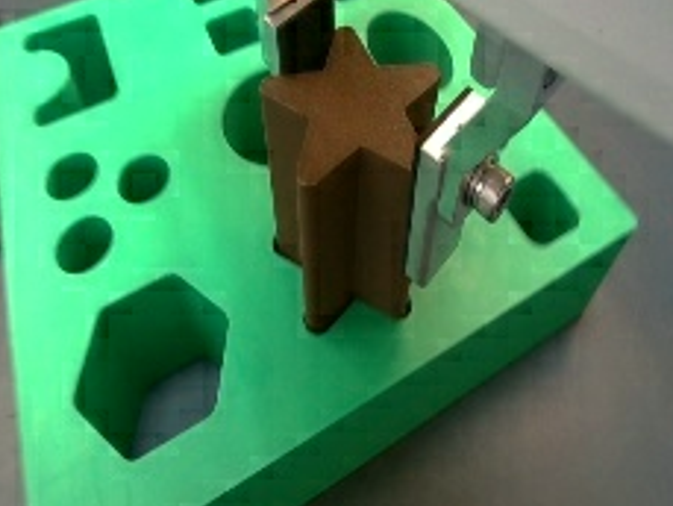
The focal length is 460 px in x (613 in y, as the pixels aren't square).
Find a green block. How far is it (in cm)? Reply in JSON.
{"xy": [136, 213], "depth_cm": 18.4}
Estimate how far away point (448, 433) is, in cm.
19.5
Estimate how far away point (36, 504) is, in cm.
13.4
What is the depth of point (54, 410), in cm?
14.7
